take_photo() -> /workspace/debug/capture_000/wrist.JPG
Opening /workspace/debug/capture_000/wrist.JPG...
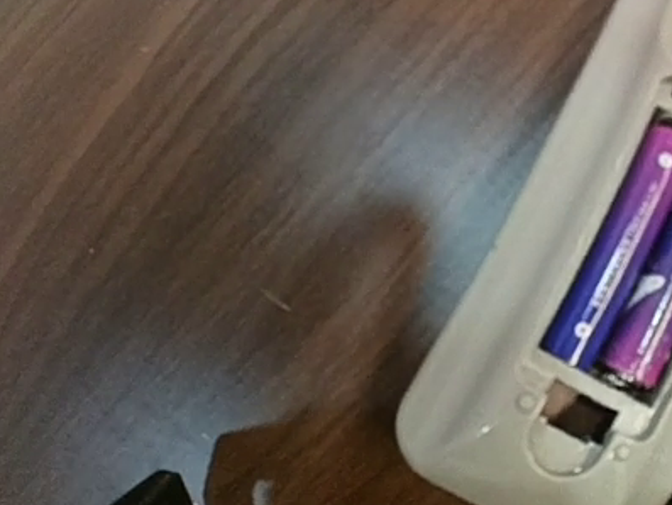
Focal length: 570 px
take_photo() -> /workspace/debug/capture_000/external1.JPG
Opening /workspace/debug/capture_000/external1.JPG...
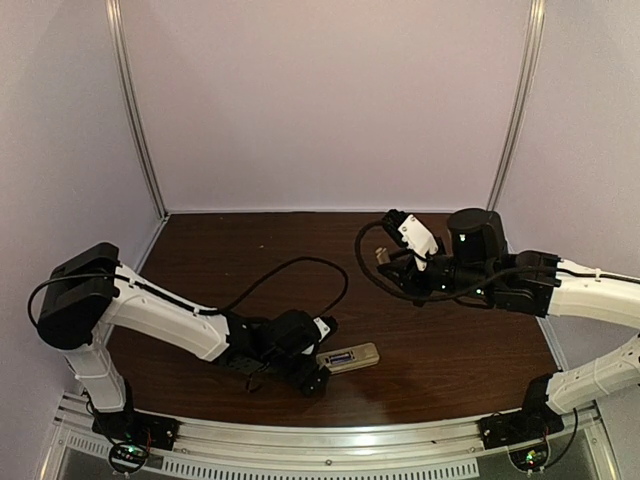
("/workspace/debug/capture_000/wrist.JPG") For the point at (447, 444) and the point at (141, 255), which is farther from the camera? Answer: The point at (141, 255).
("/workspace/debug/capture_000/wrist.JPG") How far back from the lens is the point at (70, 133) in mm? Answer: 128 millimetres.
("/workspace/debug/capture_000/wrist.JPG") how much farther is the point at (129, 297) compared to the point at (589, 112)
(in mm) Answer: 35 millimetres.
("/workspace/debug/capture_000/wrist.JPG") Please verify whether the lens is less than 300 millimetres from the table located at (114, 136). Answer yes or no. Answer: Yes.
